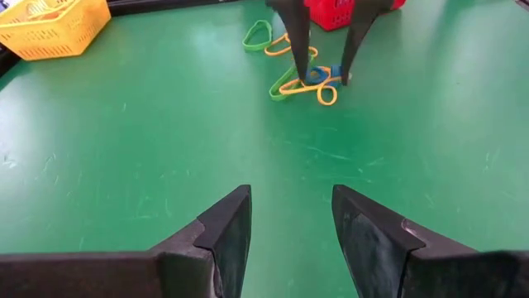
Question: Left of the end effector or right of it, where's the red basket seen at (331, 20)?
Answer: right

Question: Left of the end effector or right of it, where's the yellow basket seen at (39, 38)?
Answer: left

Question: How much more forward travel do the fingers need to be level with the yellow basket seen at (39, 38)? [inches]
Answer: about 11.7 in

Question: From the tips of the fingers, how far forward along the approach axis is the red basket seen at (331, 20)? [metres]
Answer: about 0.285 m

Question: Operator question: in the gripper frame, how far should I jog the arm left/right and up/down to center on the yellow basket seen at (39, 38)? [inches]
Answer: 12.7 in to the left, 3.0 in up

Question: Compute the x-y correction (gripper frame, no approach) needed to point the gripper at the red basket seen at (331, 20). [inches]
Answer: 2.9 in to the right, 3.8 in up

